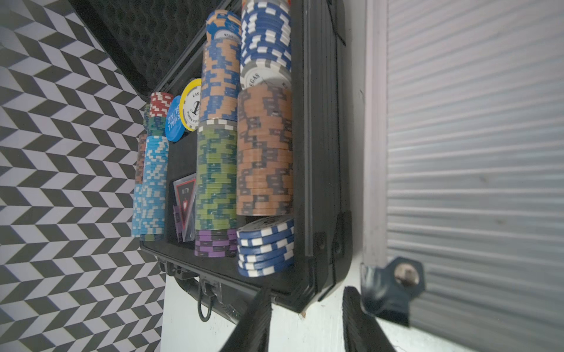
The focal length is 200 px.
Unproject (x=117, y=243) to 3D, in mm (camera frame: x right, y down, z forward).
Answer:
(-338, 116, 390)

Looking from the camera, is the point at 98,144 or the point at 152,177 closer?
the point at 152,177

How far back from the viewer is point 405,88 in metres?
0.071

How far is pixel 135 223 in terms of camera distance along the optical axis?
25.6 cm

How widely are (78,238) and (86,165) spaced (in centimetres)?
12.5

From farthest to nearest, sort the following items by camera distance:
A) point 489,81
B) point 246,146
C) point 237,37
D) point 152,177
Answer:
point 152,177, point 237,37, point 246,146, point 489,81

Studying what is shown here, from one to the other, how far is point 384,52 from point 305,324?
175 mm

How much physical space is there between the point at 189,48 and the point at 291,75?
0.169 metres

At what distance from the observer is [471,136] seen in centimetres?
5.9

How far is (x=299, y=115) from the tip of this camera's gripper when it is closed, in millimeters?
82

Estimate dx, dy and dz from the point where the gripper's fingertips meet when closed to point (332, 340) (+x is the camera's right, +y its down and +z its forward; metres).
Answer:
(0.027, 0.056, 0.047)

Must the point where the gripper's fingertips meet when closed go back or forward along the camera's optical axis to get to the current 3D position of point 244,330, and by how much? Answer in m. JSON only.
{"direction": "back", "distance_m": 0.025}

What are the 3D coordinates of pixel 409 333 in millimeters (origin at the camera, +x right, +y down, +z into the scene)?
(69, 82, 113)

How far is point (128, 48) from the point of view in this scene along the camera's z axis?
27.4cm

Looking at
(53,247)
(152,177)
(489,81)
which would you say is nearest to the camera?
(489,81)

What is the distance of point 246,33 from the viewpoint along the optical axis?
0.389ft

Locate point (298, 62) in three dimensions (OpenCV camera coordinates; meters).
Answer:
(0.006, -0.059, 0.105)

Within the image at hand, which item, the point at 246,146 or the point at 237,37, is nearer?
the point at 246,146

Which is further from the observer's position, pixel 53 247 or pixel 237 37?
pixel 53 247

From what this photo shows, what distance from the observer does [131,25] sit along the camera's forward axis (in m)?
0.241

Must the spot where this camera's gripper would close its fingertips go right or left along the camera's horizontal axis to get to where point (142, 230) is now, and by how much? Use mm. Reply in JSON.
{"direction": "left", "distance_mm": 185}

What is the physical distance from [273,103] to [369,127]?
0.052m

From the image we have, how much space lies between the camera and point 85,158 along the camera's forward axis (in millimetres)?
367

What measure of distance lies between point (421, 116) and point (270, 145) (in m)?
0.065

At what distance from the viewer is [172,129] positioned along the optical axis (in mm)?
238

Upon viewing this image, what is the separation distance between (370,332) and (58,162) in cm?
51.6

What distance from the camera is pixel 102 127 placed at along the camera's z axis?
38.3 centimetres
